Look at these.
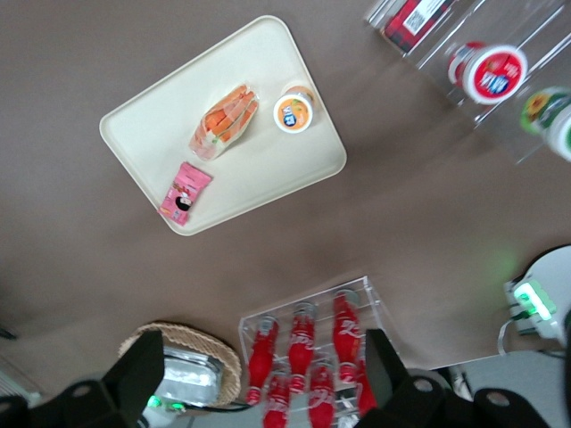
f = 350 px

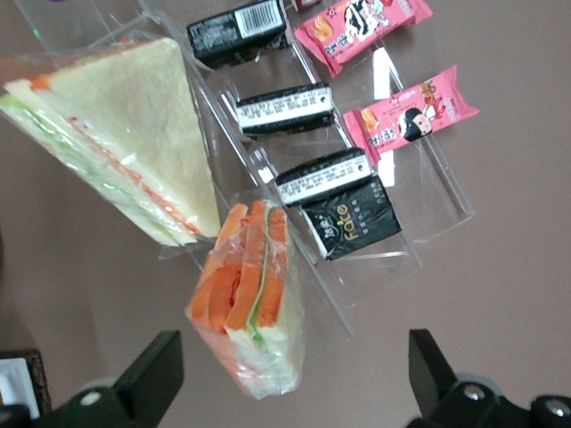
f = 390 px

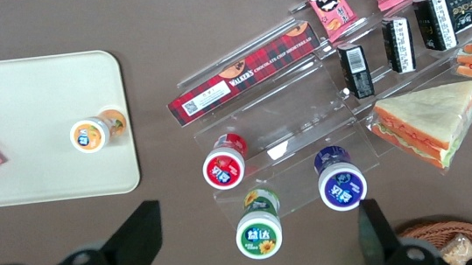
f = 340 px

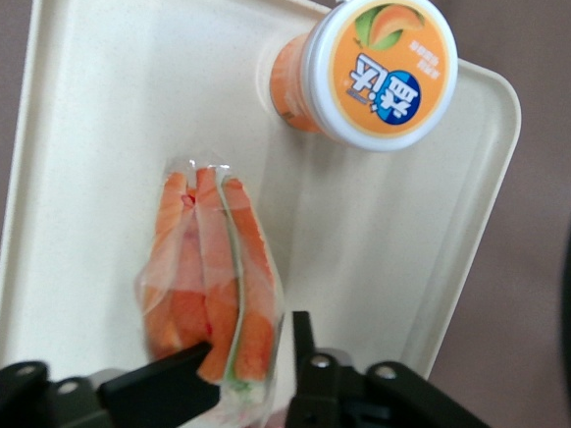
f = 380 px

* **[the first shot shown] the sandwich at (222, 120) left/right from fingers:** Left 9 cm
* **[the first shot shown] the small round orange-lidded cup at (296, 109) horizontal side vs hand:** Right
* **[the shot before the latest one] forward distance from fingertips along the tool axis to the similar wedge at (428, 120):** 23 cm
